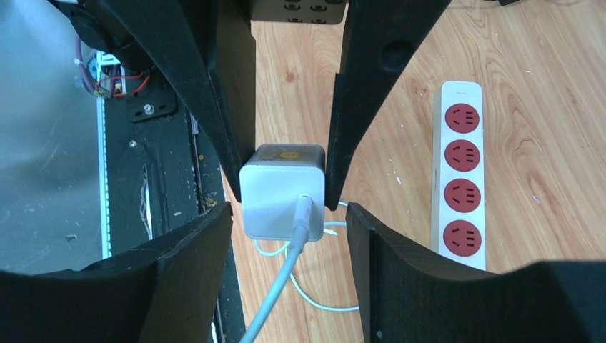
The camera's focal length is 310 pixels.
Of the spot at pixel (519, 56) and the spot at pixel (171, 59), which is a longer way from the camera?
the spot at pixel (519, 56)
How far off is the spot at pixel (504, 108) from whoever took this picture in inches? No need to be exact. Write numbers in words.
fifteen inches
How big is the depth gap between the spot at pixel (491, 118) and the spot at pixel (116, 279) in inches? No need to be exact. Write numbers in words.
thirteen inches
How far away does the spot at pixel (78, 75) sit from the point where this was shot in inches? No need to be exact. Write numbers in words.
eighteen inches
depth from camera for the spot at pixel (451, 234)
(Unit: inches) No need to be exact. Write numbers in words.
twelve inches
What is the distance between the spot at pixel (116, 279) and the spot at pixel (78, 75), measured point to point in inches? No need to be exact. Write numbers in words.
twenty-one inches
